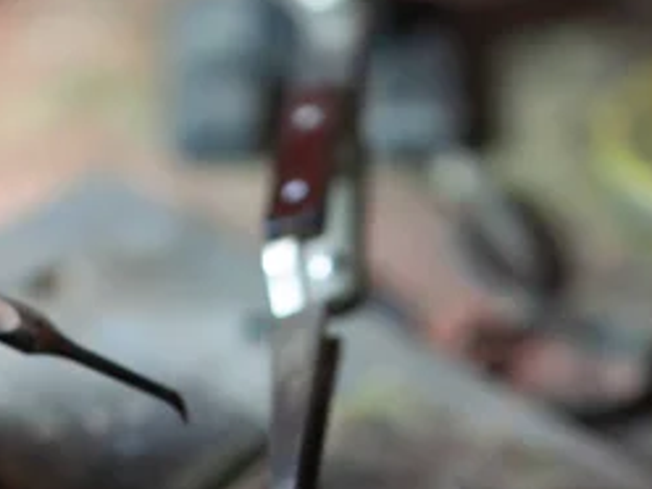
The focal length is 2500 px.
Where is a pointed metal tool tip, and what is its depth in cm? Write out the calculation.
Pixel: (124, 377)
Edge pixels: (61, 345), (187, 408)
Size in the image = √((187 - 61)² + (408 - 345)²) = 141 px
Actual size ≈ 1.7 cm
Distance = focal length · actual size / size in the image = 2500 · 1.7 / 141 = 30.1 cm
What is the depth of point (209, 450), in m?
0.33
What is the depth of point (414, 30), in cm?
44.6
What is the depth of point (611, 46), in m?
0.46
